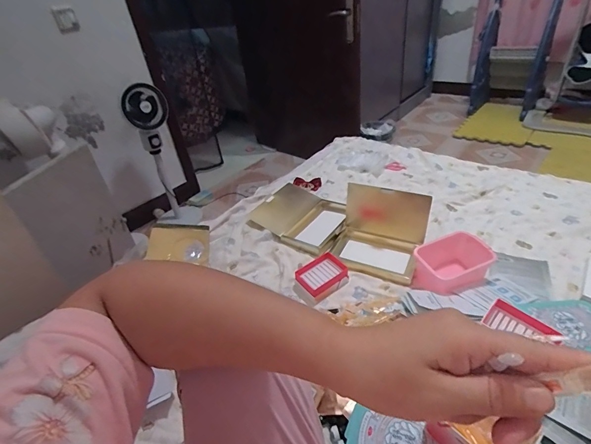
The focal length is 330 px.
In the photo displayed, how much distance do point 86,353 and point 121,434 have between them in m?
0.057

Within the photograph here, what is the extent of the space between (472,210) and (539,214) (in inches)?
6.87

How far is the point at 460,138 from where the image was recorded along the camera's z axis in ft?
8.500

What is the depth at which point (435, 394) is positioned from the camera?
0.537 ft

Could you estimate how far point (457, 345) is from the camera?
0.166 m

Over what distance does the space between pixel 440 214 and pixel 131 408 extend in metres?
0.958

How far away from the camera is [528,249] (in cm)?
86.5

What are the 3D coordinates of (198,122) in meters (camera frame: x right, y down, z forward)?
(-0.746, -0.761, 2.540)

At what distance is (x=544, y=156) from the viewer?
85.40 inches

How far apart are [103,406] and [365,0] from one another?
2354 millimetres

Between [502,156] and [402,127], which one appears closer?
[502,156]

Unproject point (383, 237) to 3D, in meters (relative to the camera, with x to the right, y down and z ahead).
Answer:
(0.254, 0.043, 0.951)

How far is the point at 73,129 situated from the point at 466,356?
5.523 feet

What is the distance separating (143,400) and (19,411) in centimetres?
8.7

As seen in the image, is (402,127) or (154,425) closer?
(154,425)

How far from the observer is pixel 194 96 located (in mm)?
2369

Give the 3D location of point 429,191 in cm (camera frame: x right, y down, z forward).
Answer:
(44.7, -10.1, 110.2)

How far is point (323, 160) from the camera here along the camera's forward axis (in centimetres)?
131.1

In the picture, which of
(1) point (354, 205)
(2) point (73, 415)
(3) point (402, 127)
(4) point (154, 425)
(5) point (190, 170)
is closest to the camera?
(2) point (73, 415)

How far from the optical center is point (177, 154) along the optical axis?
1.774 m

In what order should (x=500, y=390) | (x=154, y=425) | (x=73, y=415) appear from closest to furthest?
(x=500, y=390) < (x=73, y=415) < (x=154, y=425)

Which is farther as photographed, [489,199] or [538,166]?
[538,166]

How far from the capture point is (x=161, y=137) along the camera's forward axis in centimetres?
151.5
